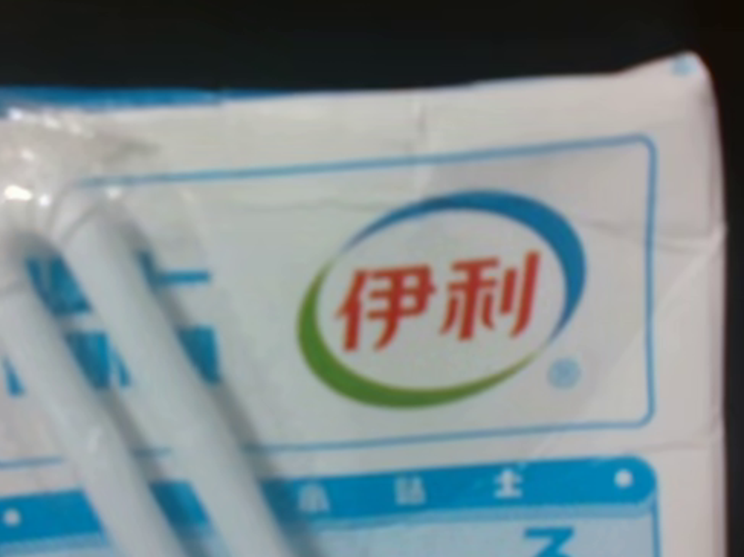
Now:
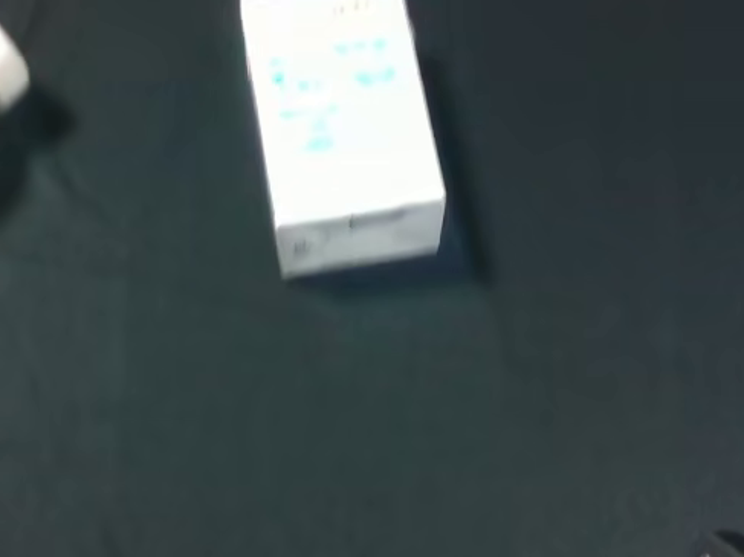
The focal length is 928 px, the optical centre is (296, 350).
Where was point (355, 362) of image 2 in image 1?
out of view
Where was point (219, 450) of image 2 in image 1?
out of view
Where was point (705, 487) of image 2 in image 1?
out of view
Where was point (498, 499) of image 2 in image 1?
out of view
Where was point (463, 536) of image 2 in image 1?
out of view
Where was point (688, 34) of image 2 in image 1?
out of view
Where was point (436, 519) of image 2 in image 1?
out of view
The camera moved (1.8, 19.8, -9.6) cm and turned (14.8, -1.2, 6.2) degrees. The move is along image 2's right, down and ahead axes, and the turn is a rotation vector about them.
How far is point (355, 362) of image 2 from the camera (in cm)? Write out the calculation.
In image 1: out of view, so can't triangulate
Depth by eye ≈ 37.0 cm
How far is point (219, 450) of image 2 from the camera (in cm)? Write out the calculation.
In image 1: out of view, so can't triangulate
Depth by eye ≈ 35.7 cm
